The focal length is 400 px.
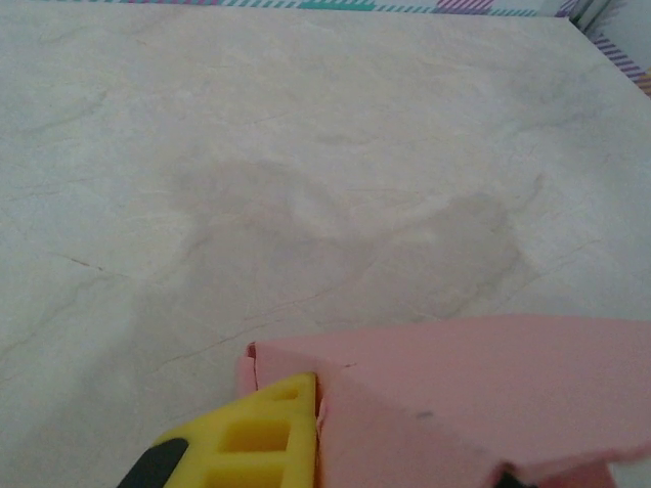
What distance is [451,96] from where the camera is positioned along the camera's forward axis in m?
0.377

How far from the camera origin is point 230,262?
0.768 feet

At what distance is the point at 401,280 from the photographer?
25.4 centimetres

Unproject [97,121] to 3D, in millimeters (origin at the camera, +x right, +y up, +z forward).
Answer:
(-154, 83, 268)

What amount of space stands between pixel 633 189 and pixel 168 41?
427 millimetres

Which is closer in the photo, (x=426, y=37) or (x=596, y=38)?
(x=426, y=37)

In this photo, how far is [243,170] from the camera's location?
273 mm

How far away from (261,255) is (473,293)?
0.138m

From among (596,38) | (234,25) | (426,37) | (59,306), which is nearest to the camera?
(59,306)

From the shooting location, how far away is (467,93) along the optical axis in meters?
0.387

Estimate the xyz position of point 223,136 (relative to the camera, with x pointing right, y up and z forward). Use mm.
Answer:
(-73, 77, 286)

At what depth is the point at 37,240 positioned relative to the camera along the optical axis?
0.703 feet

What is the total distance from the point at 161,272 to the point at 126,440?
0.085 m

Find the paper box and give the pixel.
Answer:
(479, 392)

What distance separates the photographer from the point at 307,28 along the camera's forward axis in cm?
38.6

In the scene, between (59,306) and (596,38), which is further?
(596,38)

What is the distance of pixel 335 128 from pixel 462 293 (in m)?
0.157

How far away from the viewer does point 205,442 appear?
0.062m
